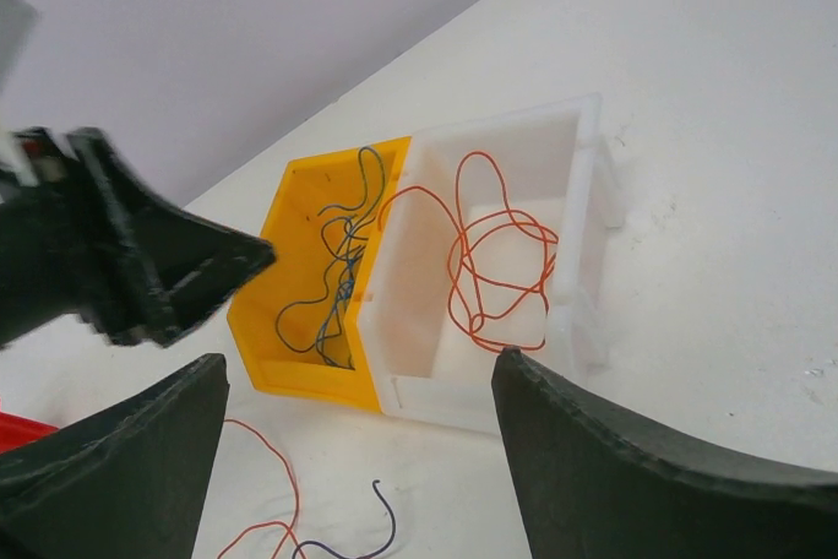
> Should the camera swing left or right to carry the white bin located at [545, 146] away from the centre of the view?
left
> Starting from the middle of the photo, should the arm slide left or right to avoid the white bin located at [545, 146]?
left
